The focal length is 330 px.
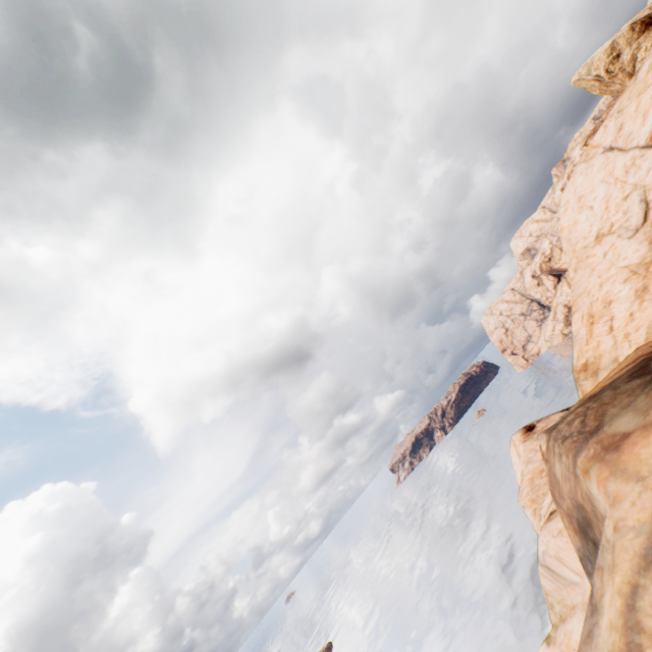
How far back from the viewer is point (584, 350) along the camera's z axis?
1340 centimetres

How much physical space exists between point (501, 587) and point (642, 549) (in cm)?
6233

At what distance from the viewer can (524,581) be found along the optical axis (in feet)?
153

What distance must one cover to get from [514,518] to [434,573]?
85.1 feet

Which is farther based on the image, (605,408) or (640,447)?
(605,408)

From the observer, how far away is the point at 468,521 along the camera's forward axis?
256 feet

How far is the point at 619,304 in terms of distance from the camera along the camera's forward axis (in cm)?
1242

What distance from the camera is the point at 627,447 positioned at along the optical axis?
596 cm

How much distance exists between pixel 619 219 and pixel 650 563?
13460 mm

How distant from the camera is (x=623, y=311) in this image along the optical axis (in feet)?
40.2

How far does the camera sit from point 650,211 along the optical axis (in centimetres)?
1186

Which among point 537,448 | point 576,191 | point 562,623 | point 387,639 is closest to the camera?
point 562,623

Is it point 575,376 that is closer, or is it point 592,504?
point 592,504

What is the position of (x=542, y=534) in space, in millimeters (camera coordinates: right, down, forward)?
(8249, 7938, 12422)

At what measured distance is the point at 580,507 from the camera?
22.6 feet

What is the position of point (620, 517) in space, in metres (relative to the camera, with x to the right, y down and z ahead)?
(4.77, 3.09, 5.27)

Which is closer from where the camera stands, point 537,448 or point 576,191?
point 576,191

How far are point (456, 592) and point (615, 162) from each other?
2883 inches

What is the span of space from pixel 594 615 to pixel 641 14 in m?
105

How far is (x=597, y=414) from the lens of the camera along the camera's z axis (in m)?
7.32

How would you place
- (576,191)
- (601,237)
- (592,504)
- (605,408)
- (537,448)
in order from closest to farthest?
(592,504) < (605,408) < (601,237) < (576,191) < (537,448)

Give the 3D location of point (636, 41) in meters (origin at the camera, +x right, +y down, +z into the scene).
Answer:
(58.13, -53.36, 61.09)

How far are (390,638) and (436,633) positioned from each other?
19.5 metres
